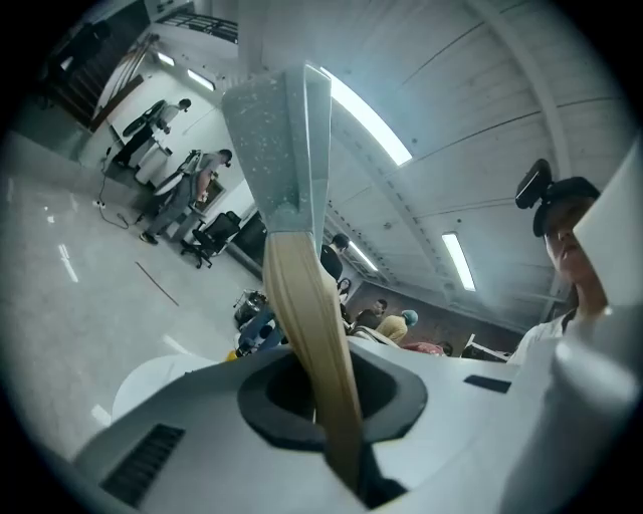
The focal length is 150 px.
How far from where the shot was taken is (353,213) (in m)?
3.245

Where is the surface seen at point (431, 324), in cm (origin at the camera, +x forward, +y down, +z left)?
(274.0, 140.8, -235.5)

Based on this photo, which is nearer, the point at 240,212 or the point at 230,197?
the point at 230,197

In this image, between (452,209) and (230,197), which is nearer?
(452,209)

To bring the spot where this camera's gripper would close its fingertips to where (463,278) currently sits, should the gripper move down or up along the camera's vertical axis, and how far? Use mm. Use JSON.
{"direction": "down", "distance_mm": 213}

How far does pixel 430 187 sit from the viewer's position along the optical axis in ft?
4.961

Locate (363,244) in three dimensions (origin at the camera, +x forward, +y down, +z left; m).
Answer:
(3.980, -0.423, -1.076)

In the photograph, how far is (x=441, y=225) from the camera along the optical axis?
1831 mm

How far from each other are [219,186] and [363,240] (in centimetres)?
346.3

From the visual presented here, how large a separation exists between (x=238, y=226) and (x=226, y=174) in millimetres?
992

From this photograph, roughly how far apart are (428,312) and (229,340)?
3776 mm

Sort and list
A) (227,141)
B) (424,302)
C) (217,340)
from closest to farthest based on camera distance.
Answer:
(217,340) → (227,141) → (424,302)

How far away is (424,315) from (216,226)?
15.492 ft

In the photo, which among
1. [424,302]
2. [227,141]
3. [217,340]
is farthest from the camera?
[424,302]

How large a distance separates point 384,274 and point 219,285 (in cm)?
393.8

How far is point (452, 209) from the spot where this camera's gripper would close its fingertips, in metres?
2.242

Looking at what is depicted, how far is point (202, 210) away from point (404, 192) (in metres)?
3.199

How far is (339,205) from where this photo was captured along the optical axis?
11.052 feet

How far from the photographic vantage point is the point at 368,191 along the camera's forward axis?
2.364 metres

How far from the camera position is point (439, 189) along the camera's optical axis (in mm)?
1443

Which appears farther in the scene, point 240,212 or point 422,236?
point 240,212

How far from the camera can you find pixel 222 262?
311.9 centimetres

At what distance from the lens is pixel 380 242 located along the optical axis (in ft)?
11.264

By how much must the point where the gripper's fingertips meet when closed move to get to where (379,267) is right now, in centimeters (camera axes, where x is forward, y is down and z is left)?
(394.8, 15.2, -155.0)

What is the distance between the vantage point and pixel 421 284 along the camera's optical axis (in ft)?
11.437

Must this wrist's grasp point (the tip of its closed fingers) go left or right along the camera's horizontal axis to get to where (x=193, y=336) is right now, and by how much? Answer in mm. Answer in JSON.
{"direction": "left", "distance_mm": 1179}

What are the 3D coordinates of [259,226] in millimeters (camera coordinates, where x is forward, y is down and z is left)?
(4689, -1110, 2075)
